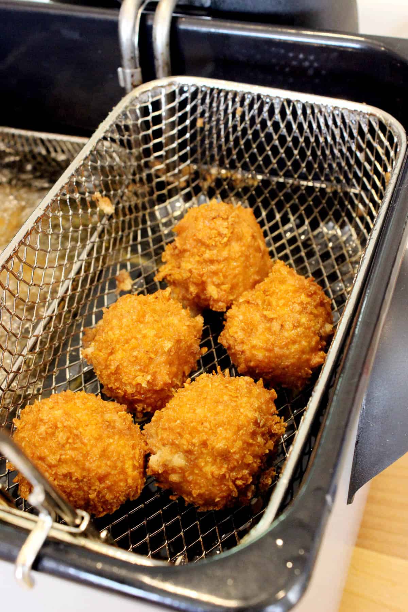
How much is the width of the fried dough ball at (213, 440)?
5.5cm
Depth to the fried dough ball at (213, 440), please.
30.3cm
